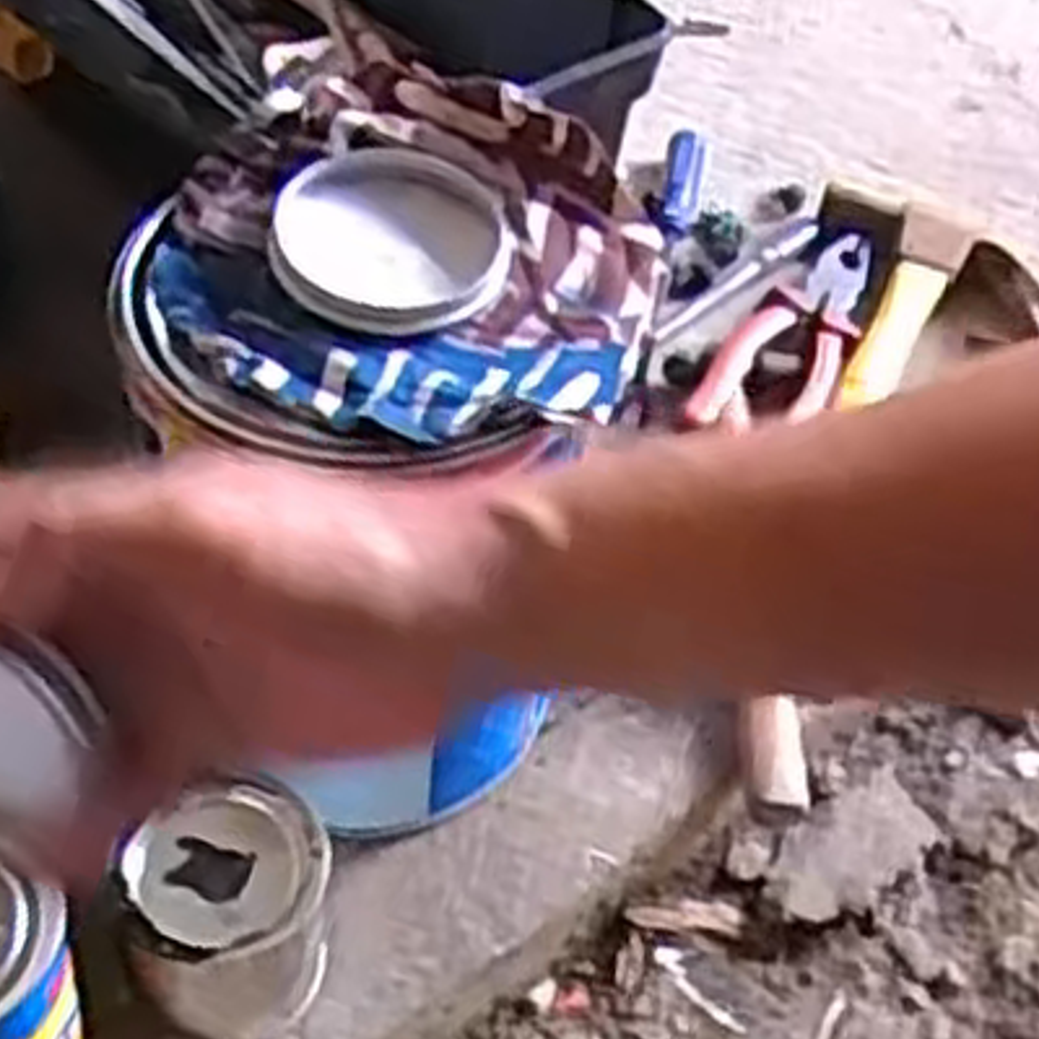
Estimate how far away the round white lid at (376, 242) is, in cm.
59.1
